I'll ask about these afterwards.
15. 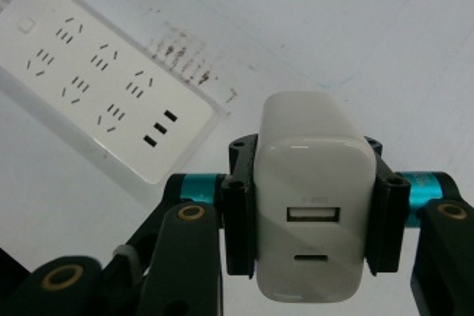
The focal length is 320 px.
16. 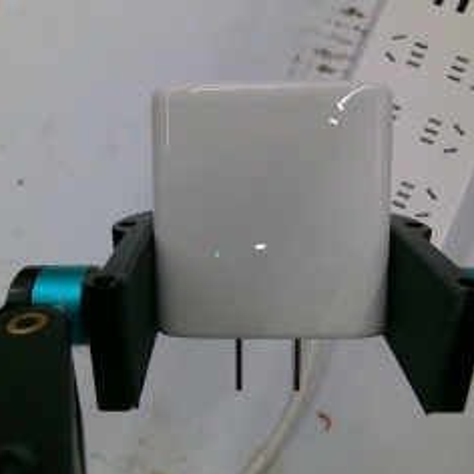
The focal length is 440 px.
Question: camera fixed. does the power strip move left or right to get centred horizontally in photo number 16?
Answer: left

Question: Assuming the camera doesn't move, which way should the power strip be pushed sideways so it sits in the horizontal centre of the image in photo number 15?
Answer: right

